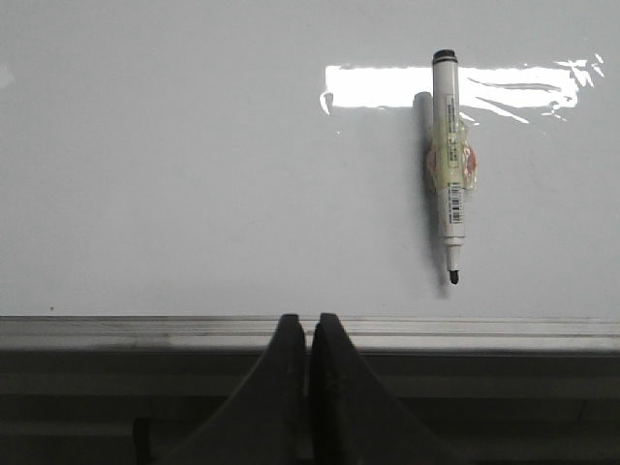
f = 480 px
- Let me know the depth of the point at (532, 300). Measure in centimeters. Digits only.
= 28.4
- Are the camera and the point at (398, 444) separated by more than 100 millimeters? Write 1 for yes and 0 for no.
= 0
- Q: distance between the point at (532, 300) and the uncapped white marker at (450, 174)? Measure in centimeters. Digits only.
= 9.1
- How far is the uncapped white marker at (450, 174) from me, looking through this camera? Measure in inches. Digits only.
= 10.6
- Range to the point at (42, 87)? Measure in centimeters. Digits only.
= 29.9
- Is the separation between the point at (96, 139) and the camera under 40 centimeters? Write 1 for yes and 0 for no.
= 1
